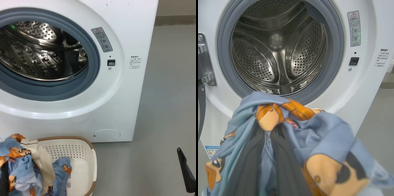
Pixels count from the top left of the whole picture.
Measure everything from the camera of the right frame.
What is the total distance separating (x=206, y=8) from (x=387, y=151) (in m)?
0.88

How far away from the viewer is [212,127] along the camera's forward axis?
39.4 cm

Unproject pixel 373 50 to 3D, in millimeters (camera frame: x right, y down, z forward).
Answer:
(186, -115, 351)

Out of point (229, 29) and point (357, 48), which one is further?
point (357, 48)

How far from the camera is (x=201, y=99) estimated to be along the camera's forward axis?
11.26 inches

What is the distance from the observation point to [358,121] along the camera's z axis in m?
0.47

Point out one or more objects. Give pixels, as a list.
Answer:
- drum (279,51)
- clothes (323,131)

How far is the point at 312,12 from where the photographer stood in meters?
0.31

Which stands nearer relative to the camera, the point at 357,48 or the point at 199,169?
the point at 357,48

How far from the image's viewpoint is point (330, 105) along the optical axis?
43.9 cm

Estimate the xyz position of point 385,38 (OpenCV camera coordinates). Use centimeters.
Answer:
(20.5, -13.8, 33.7)

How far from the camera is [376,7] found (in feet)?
0.97

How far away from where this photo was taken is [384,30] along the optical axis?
1.068 feet

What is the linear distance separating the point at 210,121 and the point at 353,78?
1.462 feet

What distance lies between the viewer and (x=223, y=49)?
0.29m

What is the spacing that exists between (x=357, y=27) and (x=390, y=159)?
612mm

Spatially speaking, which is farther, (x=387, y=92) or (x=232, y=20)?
(x=387, y=92)

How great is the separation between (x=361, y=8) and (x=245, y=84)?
0.35 m
